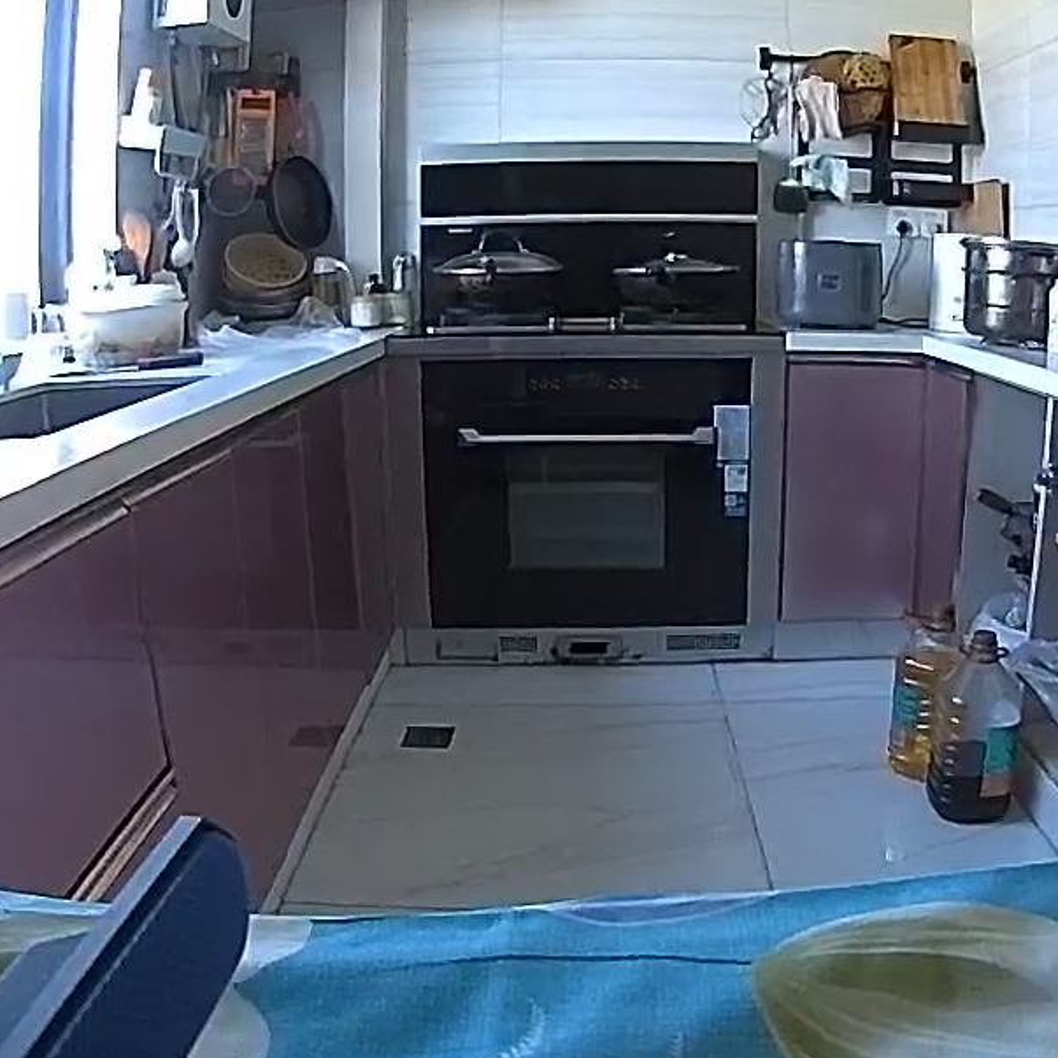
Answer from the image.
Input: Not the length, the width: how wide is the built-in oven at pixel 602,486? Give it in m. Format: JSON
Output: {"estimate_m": 0.87}
